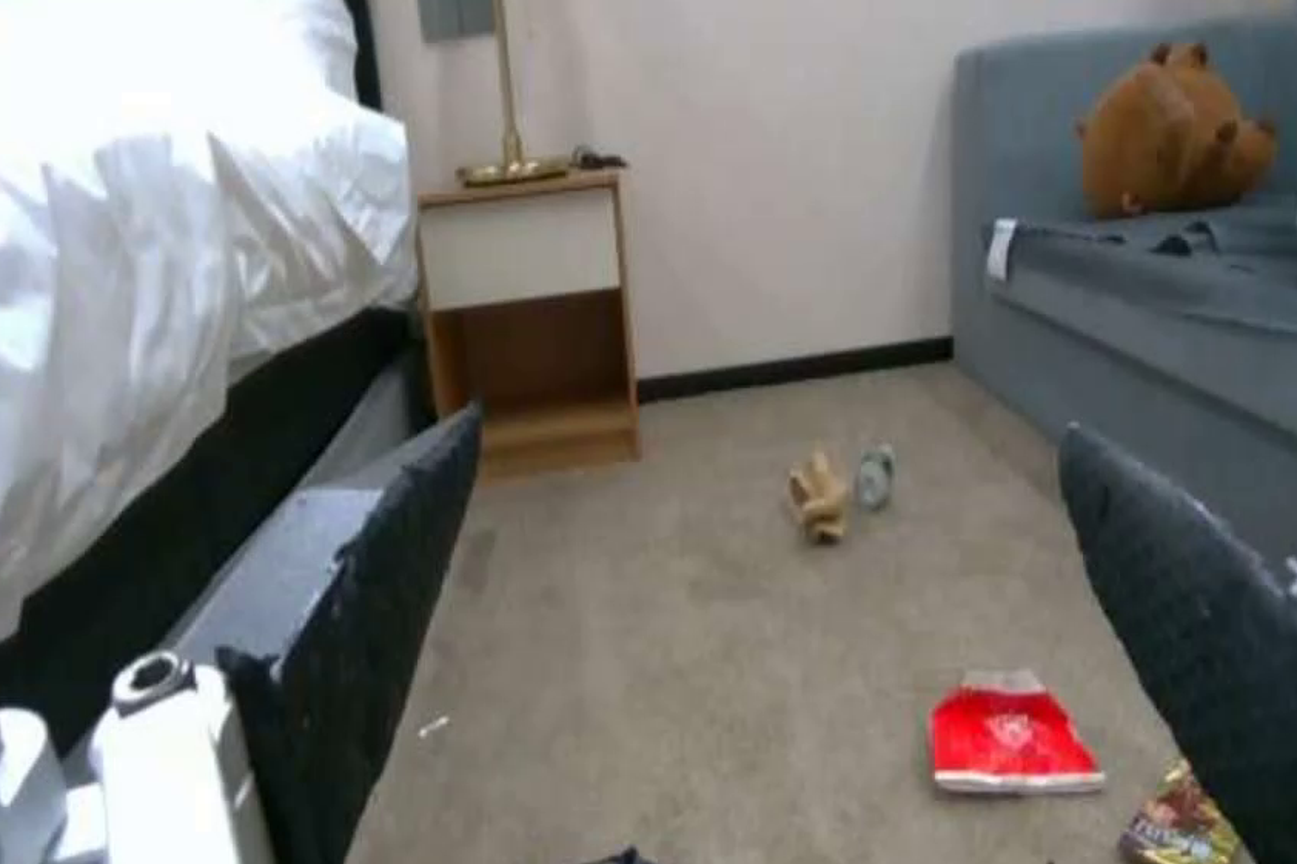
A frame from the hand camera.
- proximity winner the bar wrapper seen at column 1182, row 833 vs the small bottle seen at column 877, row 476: The bar wrapper.
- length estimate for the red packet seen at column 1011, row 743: 16 centimeters.
